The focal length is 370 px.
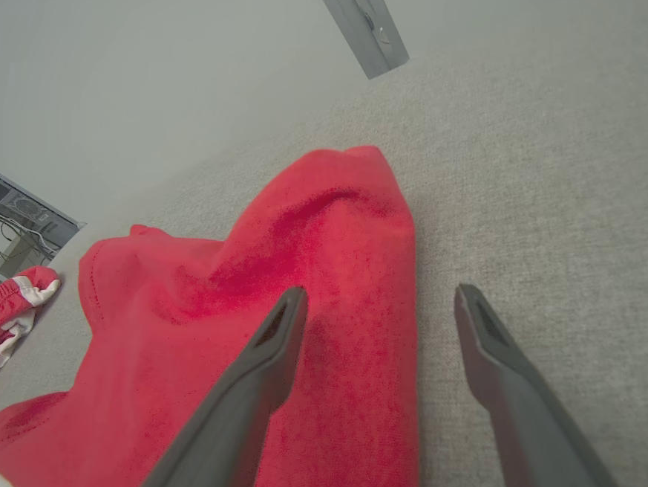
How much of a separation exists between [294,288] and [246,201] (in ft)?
0.55

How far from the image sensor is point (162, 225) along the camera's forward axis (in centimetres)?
33.5

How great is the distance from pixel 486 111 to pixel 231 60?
55.1cm

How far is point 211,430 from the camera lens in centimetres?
6.4

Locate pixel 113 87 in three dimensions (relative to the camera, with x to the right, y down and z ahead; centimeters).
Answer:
(-37.6, -28.0, 72.1)

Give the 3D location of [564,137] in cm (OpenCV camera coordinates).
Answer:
(9.2, -4.1, 13.0)

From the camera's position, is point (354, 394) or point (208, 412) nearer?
point (208, 412)

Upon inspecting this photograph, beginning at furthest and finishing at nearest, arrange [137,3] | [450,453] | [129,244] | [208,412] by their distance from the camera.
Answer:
[137,3] → [129,244] → [450,453] → [208,412]

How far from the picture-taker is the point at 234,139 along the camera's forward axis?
0.75 m

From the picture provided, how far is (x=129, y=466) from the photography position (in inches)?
4.98

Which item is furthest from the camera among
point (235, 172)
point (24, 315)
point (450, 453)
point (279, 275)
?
point (24, 315)

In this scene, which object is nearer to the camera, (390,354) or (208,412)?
(208,412)

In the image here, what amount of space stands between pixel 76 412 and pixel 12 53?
2.630 ft

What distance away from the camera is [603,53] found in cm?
14.8

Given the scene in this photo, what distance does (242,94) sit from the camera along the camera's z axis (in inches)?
26.19

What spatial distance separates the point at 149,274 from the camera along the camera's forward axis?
0.604 feet

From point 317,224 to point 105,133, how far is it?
2.808ft

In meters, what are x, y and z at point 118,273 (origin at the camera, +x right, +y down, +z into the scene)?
(-0.105, 0.016, 0.202)

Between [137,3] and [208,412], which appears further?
[137,3]

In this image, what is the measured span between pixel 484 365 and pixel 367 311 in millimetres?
39

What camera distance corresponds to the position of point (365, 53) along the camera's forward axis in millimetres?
560

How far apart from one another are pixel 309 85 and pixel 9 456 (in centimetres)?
58.5

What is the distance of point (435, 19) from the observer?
0.50 metres
